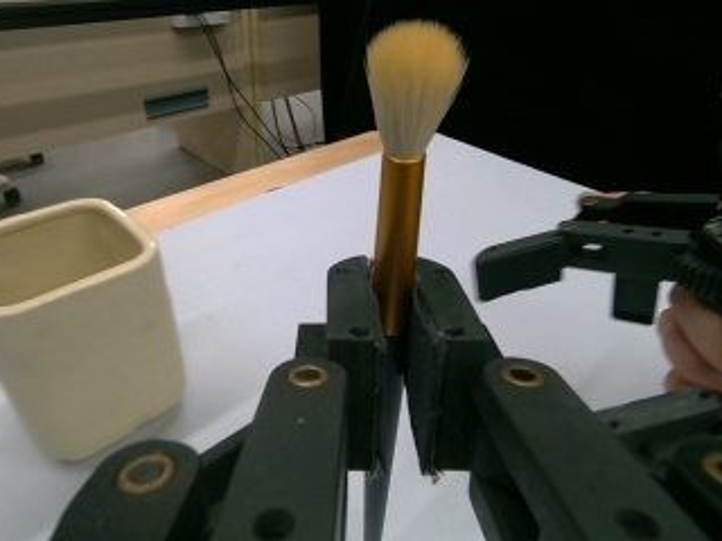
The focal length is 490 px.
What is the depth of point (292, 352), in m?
0.33
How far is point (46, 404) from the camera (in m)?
0.22
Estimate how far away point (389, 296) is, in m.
0.10
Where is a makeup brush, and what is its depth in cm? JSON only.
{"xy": [418, 61], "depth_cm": 7.6}
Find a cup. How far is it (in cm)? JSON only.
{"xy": [53, 273], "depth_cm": 26.9}
